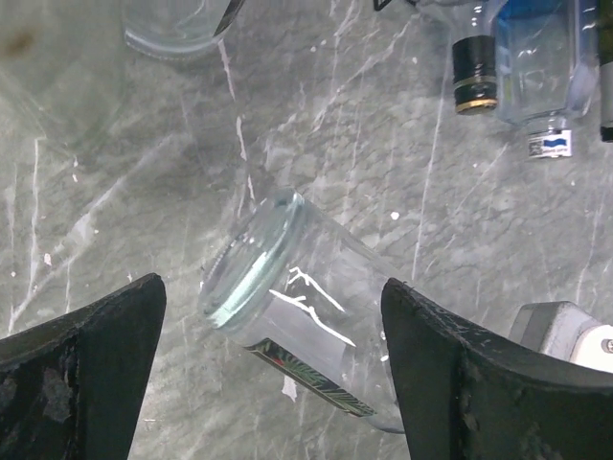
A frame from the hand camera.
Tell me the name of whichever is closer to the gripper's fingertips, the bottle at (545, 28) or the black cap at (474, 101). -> black cap
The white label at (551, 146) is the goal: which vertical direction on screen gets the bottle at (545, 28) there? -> down
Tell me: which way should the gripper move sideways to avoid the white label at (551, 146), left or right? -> left
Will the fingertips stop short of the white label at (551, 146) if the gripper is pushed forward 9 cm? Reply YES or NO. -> YES
